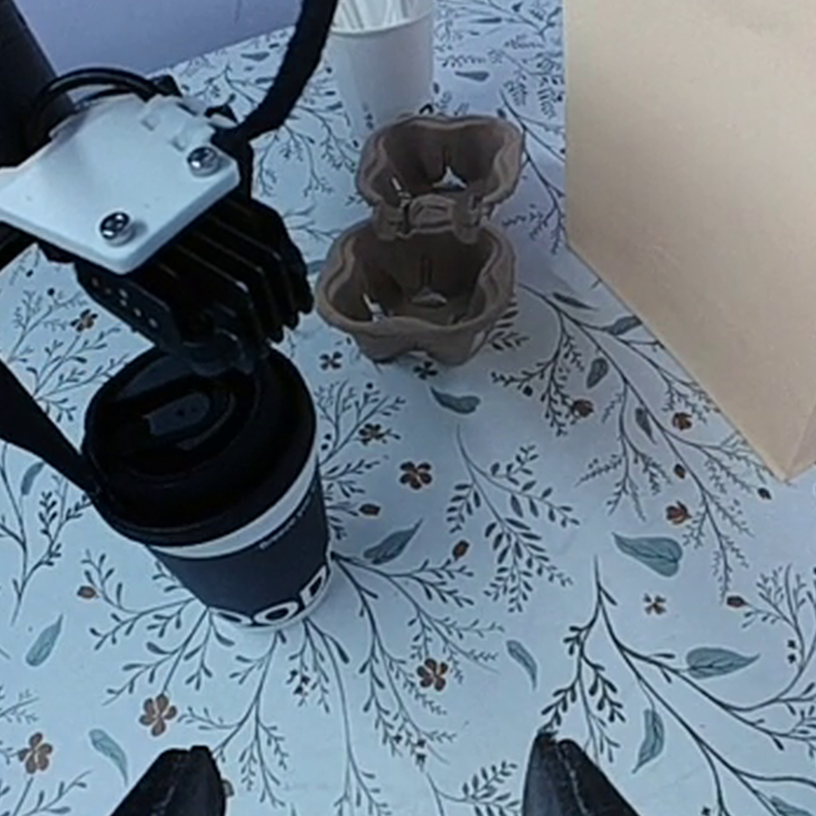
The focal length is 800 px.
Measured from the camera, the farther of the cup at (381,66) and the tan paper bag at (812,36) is the cup.
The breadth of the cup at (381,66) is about 6.8 centimetres.
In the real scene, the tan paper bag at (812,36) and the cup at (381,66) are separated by 33.9 centimetres, point to point.
